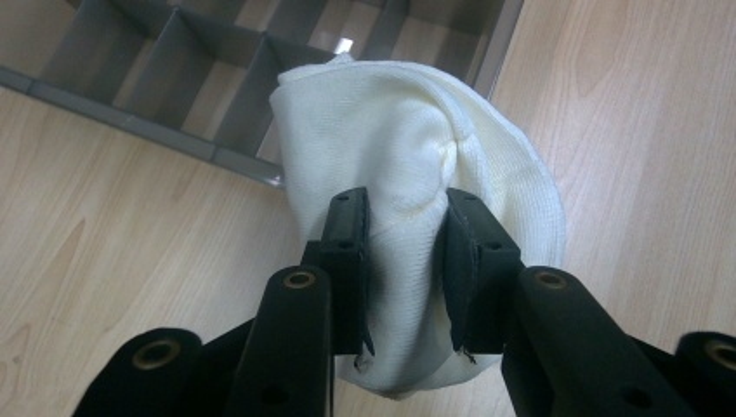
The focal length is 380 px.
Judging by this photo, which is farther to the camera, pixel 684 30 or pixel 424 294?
pixel 684 30

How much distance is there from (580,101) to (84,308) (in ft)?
1.126

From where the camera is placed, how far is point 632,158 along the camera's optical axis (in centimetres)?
23.0

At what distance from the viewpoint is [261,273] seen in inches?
9.20

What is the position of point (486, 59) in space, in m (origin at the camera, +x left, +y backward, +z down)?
(-0.052, -0.165, -0.066)

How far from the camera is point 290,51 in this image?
0.217 m

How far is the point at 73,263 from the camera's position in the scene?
0.245 m

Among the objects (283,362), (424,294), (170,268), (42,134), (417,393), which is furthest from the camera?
(42,134)

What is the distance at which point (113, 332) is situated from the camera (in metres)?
0.233

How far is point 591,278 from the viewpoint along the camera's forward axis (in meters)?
0.218

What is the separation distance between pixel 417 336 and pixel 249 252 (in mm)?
166

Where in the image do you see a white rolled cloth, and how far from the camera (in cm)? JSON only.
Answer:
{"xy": [408, 141], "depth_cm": 9.9}

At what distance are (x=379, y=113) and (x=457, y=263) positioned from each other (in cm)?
5.2

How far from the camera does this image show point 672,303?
8.35 inches

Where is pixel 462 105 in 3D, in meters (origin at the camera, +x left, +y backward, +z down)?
(-0.028, -0.111, -0.031)

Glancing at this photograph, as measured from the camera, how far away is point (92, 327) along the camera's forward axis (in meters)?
0.235

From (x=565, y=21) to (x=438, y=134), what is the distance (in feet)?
0.710

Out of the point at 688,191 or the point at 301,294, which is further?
the point at 688,191
